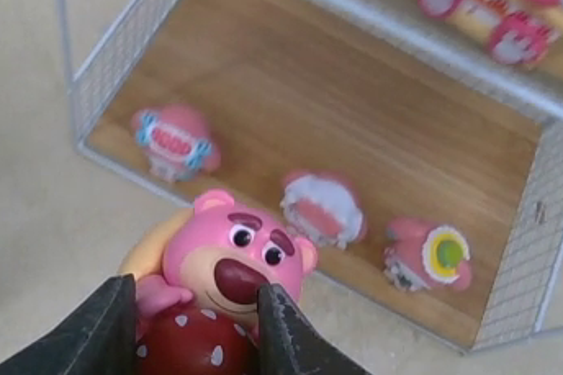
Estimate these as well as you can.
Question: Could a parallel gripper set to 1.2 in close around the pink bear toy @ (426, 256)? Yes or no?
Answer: No

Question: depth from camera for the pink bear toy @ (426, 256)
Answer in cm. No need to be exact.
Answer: Approximately 37 cm.

